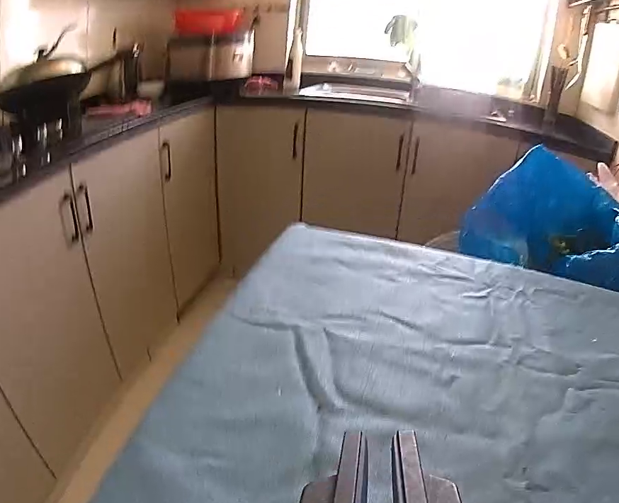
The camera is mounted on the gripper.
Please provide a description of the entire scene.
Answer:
The photo shows a kitchen with light-coloured cabinets beneath a dark countertop that runs along the left side and the back. A table with a wrinkled blue-grey covering fills much of the foreground, with a blue plastic bag at its far right side and gripper jaws at the bottom edge. Bright light enters through a window above the sink, and a pan rests on the left counter.
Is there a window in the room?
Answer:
Yes, there is a window at the back of the room.
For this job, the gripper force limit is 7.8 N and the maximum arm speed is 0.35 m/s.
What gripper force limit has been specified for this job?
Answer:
7.8 N
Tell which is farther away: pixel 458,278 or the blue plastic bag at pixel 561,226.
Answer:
The blue plastic bag at pixel 561,226
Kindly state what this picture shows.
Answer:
The picture shows a kitchen viewed from above a cloth-covered table, with a gripper's jaws visible at the bottom edge.
